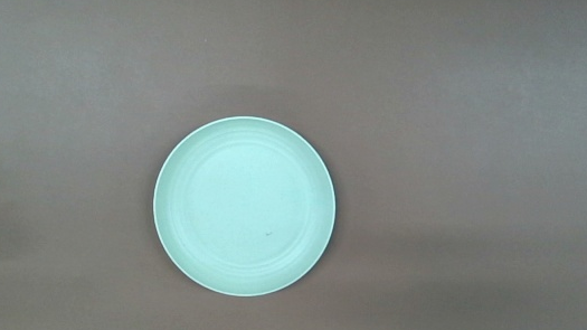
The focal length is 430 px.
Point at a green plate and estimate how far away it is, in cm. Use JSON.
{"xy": [244, 197], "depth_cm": 55.9}
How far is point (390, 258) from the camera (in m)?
0.57
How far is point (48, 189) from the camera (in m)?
0.56
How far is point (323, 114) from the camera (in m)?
0.55
